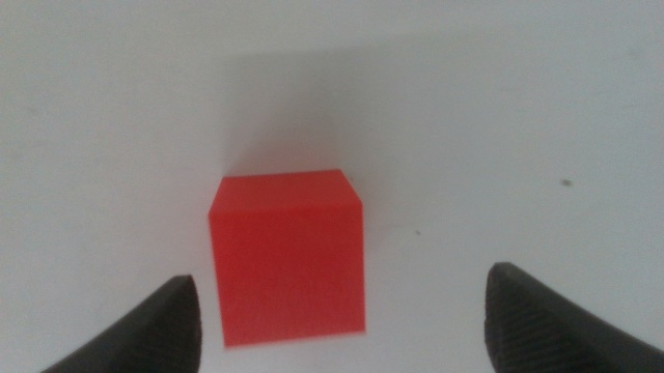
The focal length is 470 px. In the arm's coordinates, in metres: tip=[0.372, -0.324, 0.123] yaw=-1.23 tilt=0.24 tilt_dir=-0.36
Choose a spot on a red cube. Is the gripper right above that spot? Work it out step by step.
Red cube: pixel (286, 216)
Going straight down, the gripper lands at: (334, 263)
Gap right in the image ≈ -0.014 m
Gap up in the image ≈ 0.017 m
Image right, in the arm's axes = (cos(yaw), sin(yaw)) = (cos(-1.23), sin(-1.23)) = (0.334, -0.942)
Image up, in the arm's axes = (-sin(yaw), cos(yaw)) = (0.942, 0.334)
Move = gap right * image right + gap up * image up = -0.014 * (0.334, -0.942) + 0.017 * (0.942, 0.334) = (0.011, 0.019) m
Goal = tip + move = (0.372, -0.324) + (0.011, 0.019) = (0.383, -0.305) m
Distance to move = sqrt(0.011^2 + 0.019^2) = 0.022 m
Lined up (within 0.02 m)? 0.022 >= 0.02, so no
